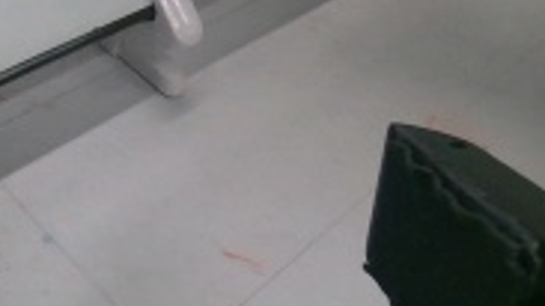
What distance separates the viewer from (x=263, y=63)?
0.842 ft

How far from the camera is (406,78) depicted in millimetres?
280

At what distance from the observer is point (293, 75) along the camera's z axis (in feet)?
0.846

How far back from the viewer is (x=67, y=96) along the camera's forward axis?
21.1 cm

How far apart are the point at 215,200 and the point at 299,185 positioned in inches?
1.23

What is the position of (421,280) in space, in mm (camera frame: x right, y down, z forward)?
(22, 20, 102)

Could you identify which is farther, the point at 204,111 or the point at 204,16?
the point at 204,16

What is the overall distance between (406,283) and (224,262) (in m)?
0.091

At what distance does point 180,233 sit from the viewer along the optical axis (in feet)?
0.625

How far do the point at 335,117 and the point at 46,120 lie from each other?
106 mm

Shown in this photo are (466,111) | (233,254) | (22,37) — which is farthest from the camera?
(466,111)

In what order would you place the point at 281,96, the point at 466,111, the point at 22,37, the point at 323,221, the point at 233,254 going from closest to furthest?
the point at 22,37 < the point at 233,254 < the point at 323,221 < the point at 281,96 < the point at 466,111

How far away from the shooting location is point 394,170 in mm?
111

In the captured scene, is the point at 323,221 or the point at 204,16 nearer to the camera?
the point at 323,221

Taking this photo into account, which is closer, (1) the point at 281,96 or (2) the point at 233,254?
(2) the point at 233,254

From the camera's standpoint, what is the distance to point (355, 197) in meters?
0.226

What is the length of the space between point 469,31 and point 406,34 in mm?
35

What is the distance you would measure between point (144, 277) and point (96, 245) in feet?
0.055

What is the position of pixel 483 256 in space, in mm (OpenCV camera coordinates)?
(27, 14, 90)

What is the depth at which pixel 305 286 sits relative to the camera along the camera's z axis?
0.194 metres

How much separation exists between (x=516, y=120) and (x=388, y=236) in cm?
19.3

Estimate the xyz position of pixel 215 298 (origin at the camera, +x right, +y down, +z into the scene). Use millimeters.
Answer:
(-16, 41, 180)

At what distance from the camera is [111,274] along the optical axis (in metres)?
0.172
